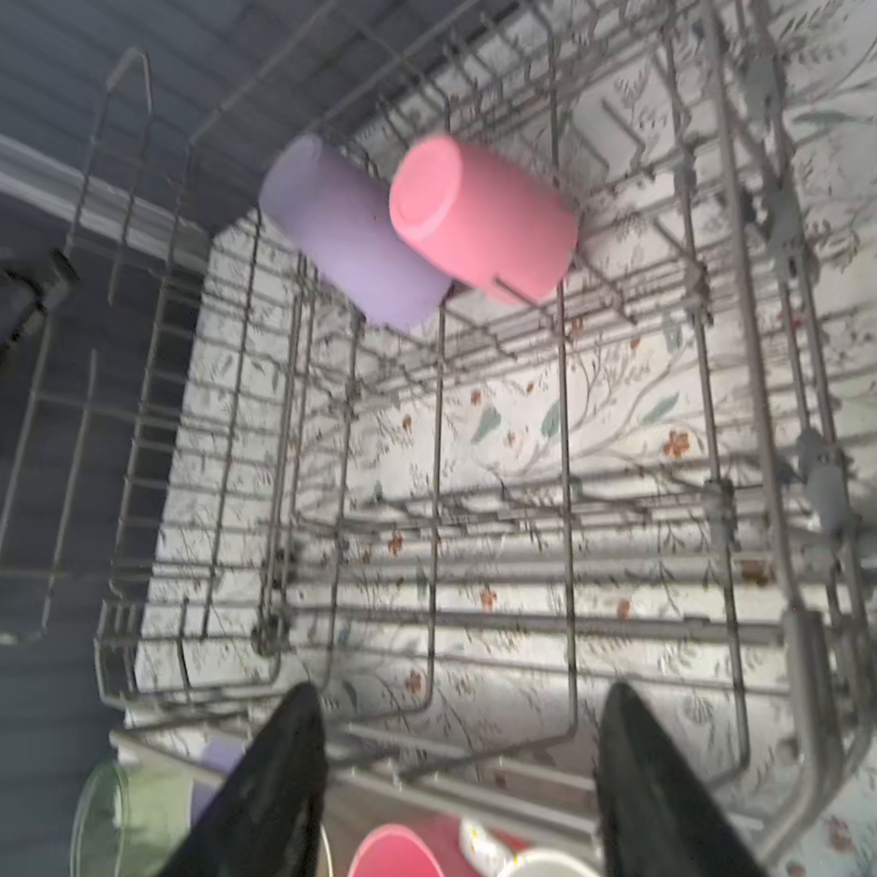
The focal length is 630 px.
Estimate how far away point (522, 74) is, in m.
0.553
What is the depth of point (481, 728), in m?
0.403
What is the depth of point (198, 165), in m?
0.850
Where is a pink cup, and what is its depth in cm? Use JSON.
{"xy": [471, 208], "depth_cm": 34.0}
